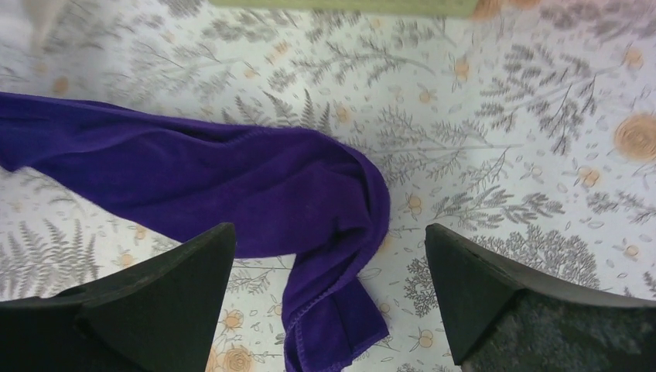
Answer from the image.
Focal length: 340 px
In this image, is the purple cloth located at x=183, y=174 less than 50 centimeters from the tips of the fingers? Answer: Yes.
